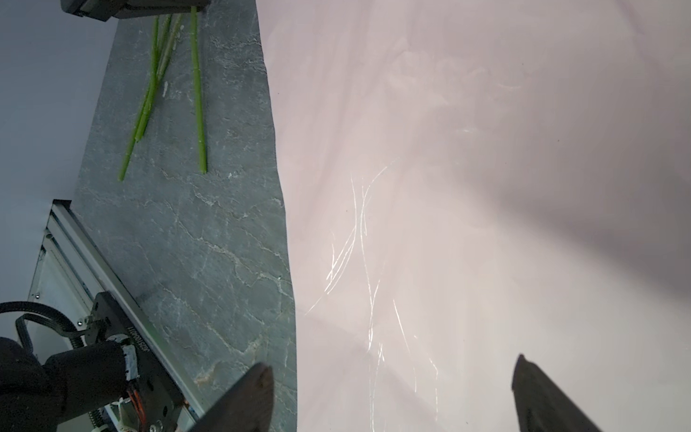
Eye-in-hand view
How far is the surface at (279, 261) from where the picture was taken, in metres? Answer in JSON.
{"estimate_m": 0.286}
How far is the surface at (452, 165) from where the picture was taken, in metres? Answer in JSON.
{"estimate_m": 0.195}
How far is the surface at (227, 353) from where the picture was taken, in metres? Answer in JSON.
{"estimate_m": 0.323}
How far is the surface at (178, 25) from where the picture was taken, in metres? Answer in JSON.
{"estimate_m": 0.388}
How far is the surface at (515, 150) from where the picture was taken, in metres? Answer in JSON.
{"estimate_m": 0.173}
